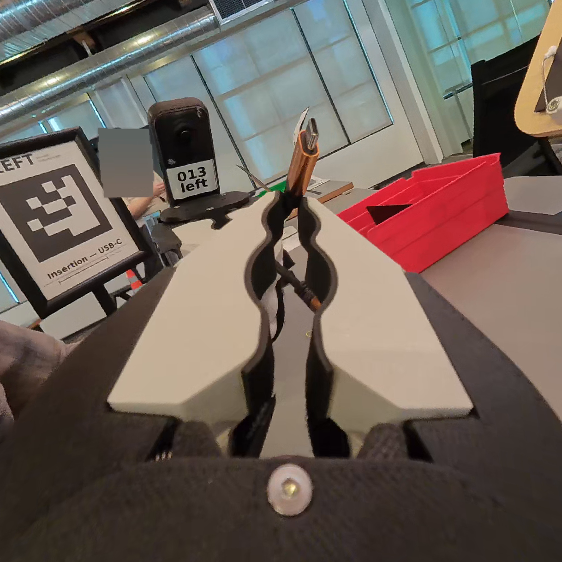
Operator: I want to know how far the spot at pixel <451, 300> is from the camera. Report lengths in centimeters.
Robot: 45.4 centimeters.
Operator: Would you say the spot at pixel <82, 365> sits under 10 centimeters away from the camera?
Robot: Yes.
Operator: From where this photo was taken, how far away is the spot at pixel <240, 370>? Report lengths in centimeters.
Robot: 7.2 centimeters.
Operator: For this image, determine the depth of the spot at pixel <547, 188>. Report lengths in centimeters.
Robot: 62.5 centimeters.
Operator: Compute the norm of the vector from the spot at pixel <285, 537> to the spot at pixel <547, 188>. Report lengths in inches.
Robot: 30.3 inches.
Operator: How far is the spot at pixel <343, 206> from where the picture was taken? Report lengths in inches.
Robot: 64.0 inches.
